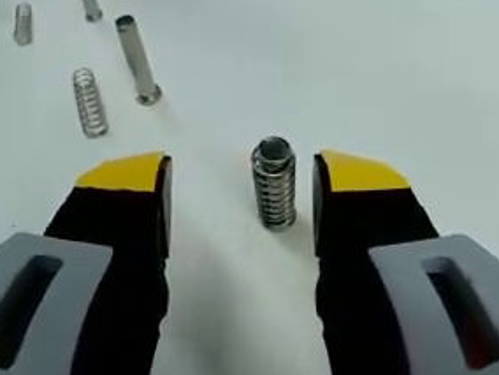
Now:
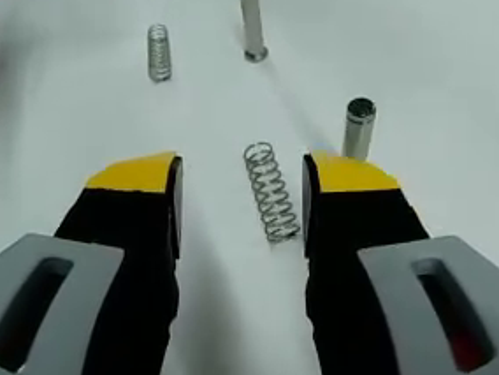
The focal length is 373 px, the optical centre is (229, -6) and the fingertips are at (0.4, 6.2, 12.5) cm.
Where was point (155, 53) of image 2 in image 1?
[20, 26]
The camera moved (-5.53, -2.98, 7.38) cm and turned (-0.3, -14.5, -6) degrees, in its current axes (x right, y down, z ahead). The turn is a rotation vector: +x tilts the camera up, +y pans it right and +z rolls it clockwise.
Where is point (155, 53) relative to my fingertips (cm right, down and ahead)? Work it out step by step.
In image 1: (20, 26)
Lens distortion: noticeable, but triangulation still works here
Without the rotation = (20, 26) rotated by (0.3, 14.5, 6) degrees = (129, 6)
Disparity in y = 6 - 53 = -47 px
Pixels from centre = 6 - (-6) = 12 px
Depth = (focal length * move down - pixels from centre * move ahead) / disparity = (373 * (-2.98) - 12 * 7.38) / (-47) = (-1111.54 - 88.56) / (-47) = -1200.1 / (-47) = 25.5 cm
Right of the camera ~ -5.2 cm
Down from the camera ~ 4.2 cm
From the fingertips = (right, down, depth) - fingertips = (-5.2, 4.2, 25.5) - (0.4, 6.2, 12.5) = (-5.6, -2.0, 13.0) cm
If I closed now, would that point be between the fingertips? no
